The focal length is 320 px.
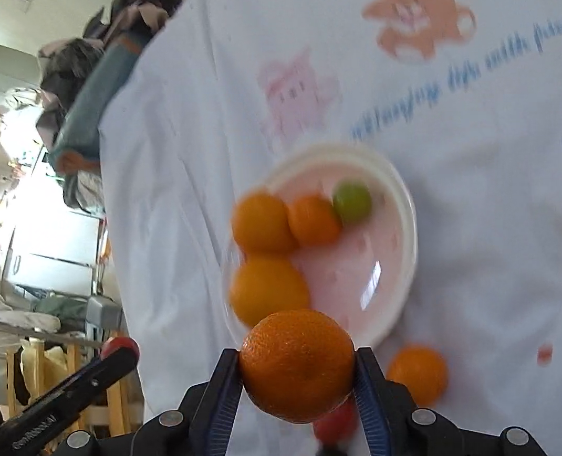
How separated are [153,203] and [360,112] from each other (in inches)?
13.54

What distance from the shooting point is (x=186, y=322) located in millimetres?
337

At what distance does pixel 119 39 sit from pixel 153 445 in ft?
3.27

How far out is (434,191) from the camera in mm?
211

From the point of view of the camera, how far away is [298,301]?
0.797ft

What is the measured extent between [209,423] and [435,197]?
7.93 inches

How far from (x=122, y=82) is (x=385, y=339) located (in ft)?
2.50

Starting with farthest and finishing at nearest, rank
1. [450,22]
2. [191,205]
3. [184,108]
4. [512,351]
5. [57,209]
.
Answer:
[57,209]
[184,108]
[191,205]
[450,22]
[512,351]

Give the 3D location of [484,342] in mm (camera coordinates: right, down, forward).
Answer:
(122, 65, 157)

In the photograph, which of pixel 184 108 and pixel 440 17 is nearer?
pixel 440 17

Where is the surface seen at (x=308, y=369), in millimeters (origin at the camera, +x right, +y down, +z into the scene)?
(9, 46, 98)

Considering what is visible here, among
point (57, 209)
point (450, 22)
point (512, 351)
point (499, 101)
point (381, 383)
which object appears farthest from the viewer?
point (57, 209)

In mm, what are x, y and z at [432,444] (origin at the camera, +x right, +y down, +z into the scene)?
(35, 48, 55)

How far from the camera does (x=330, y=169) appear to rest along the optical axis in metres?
0.28

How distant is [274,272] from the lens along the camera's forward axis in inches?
9.62

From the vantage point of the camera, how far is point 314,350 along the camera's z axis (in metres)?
0.10

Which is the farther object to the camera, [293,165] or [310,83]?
[310,83]

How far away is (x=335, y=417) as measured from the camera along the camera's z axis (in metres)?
0.19

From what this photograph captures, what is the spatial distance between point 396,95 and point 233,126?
0.22m

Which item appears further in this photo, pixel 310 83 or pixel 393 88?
pixel 310 83

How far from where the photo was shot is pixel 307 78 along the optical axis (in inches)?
13.63

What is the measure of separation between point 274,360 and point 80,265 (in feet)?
8.83

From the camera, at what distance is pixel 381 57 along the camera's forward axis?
0.28 meters
